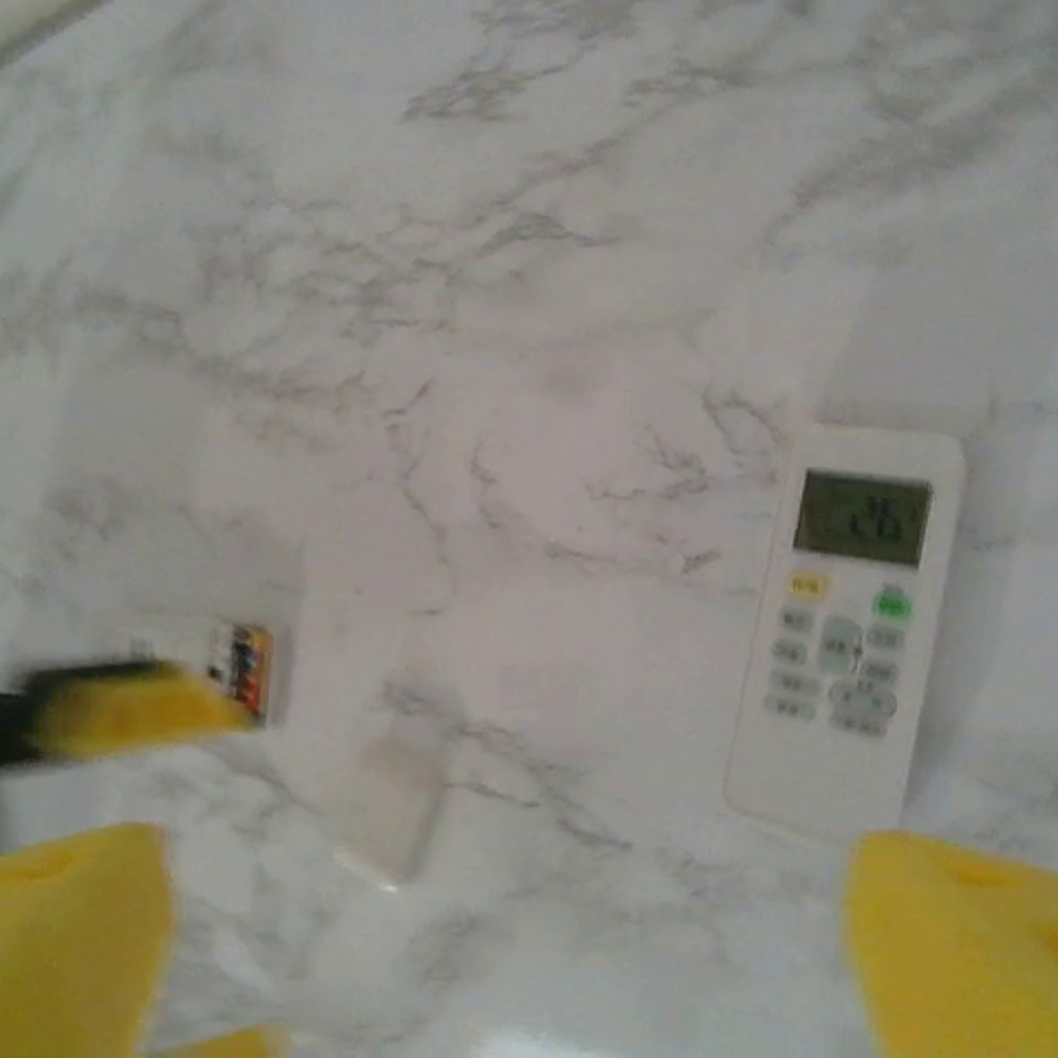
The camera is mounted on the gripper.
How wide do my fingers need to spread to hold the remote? My estimate is 0.052 m.
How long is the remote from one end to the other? About 0.129 m.
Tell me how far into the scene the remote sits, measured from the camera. About 0.271 m from the camera.
